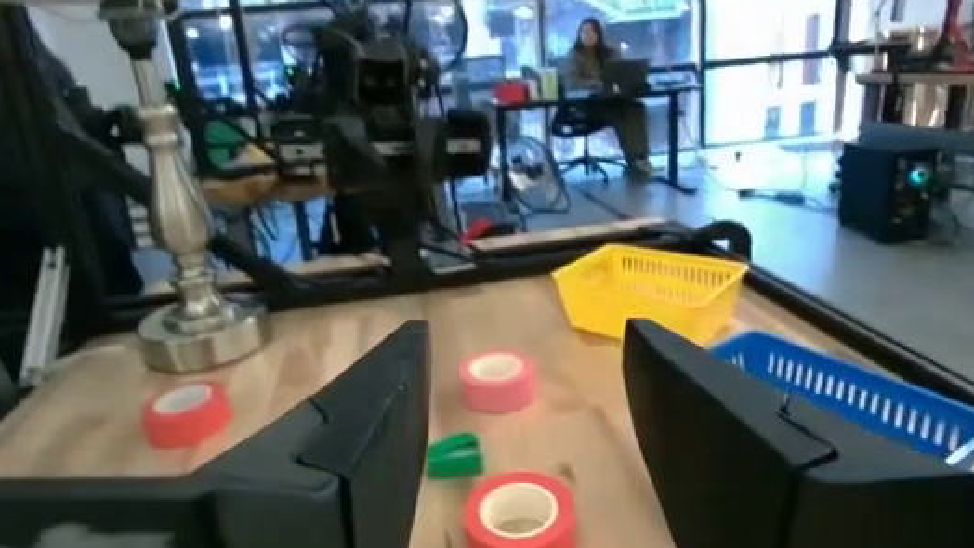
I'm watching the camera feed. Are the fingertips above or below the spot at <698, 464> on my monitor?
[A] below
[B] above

[B]

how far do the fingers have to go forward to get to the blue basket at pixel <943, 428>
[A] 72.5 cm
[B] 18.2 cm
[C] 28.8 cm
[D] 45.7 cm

[B]

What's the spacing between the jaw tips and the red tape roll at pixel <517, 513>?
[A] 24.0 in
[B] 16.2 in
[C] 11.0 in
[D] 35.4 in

[C]

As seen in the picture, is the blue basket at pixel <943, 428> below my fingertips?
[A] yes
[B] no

[A]

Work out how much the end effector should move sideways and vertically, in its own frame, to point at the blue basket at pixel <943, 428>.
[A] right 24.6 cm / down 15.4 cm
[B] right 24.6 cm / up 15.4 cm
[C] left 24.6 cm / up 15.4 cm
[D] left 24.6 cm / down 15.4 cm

[A]

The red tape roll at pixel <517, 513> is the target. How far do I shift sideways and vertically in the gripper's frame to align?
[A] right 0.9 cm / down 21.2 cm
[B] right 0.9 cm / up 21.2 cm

[A]

